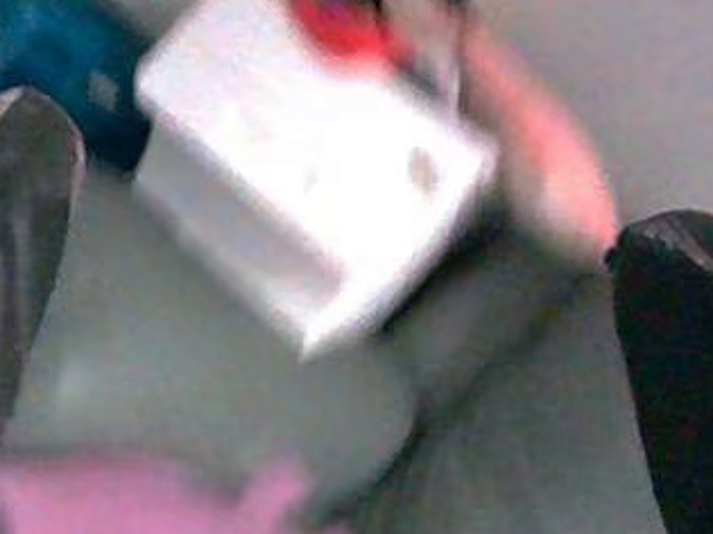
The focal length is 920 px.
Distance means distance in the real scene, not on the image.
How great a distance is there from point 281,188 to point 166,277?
0.141 m

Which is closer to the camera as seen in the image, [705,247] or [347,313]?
[705,247]

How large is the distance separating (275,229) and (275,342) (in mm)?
112

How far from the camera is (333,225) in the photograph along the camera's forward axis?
2.912 ft

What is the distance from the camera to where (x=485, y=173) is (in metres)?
0.906

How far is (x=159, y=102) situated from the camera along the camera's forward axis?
886 millimetres

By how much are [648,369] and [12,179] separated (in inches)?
2.61

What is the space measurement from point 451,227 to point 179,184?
0.281 m

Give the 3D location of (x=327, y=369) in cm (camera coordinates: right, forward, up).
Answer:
(-3.2, 93.9, -10.2)

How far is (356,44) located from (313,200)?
169 mm

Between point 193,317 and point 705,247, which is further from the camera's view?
point 193,317

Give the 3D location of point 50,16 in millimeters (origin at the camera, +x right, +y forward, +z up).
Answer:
(-314, 887, 256)

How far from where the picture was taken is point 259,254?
927 mm

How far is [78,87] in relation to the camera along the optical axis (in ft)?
3.071

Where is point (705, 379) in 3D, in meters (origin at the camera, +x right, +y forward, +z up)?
(0.032, 0.088, -0.010)

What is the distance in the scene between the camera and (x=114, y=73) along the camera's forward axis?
954mm

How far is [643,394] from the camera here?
9.9 cm

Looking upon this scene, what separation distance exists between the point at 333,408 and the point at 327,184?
230 millimetres

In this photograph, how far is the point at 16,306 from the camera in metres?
0.079

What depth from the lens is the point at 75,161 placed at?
0.096 m
